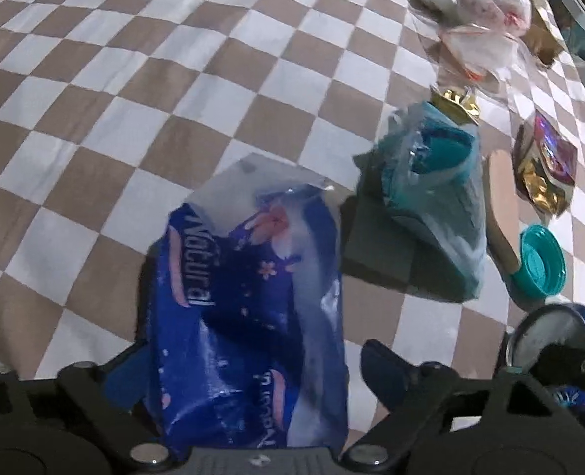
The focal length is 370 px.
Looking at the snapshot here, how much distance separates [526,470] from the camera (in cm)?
4.7

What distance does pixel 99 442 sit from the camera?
0.060 m

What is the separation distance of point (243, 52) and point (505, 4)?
249mm

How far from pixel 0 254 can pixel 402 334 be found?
21.2 cm

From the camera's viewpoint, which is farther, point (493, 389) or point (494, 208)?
point (494, 208)

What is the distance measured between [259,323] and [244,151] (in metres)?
0.104

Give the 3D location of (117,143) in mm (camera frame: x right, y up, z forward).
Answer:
(-95, 53, 184)

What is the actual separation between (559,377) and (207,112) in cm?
24.6

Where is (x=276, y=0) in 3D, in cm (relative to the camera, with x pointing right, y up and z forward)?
(-0.9, 19.7, 26.2)

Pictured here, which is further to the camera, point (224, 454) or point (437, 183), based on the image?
point (437, 183)

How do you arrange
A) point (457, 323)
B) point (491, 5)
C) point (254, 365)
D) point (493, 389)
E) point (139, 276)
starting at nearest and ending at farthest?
point (493, 389)
point (254, 365)
point (139, 276)
point (457, 323)
point (491, 5)

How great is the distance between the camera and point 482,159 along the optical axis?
249 mm

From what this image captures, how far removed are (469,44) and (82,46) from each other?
314mm

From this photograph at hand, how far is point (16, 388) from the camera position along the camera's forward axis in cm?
6.9

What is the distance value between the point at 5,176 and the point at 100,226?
0.072 meters

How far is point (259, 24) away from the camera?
0.805 feet

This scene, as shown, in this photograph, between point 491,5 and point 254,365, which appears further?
point 491,5

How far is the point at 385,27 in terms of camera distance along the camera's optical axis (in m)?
0.284

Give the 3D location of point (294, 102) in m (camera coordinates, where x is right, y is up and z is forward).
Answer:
(0.002, 0.085, 0.222)

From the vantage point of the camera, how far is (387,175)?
0.565 ft

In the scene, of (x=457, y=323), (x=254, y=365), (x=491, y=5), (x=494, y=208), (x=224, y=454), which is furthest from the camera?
(x=491, y=5)

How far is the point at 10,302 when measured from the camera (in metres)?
0.139

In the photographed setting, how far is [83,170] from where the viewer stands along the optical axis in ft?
0.568
